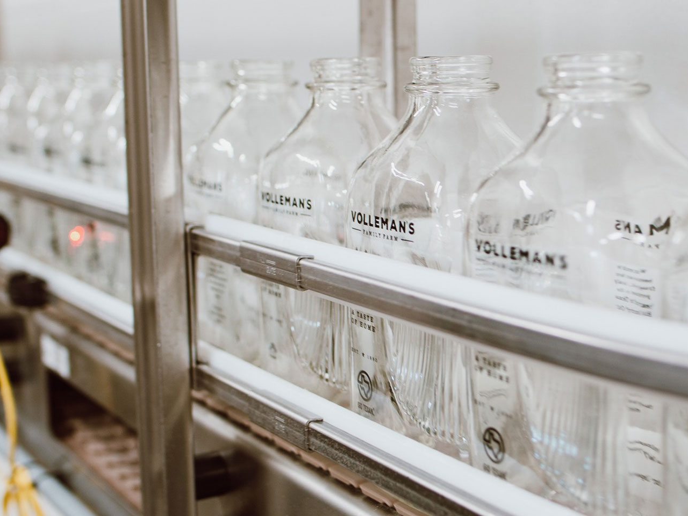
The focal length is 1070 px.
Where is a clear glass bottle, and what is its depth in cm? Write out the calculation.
Pixel: (429, 237)
Opposite edges: (404, 429), (443, 59)
Size in the image = √((443 − 404)² + (429 − 59)²) = 372 px
Real size ≈ 21.7 cm
Distance = focal length × real size / size in the image = 1070 × 21.7 / 372 = 62.4 cm
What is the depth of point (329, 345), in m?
0.696
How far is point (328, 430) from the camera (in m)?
0.660
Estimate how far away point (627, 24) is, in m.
0.760
